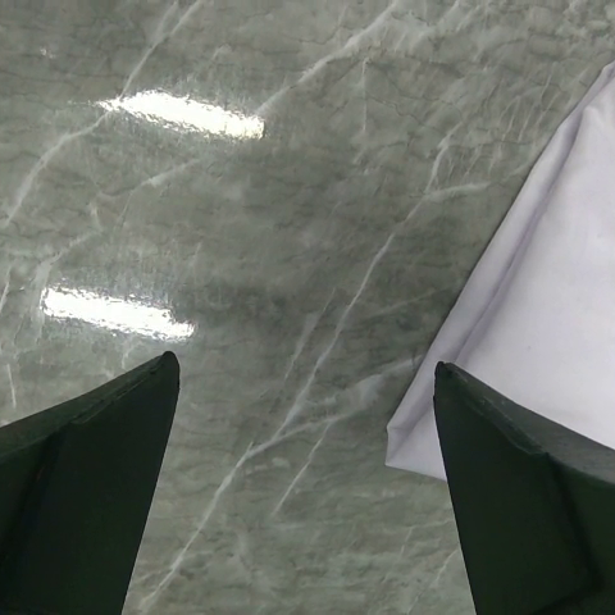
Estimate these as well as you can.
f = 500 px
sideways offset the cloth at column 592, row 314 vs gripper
0.122 m right
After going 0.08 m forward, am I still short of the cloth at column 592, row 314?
No
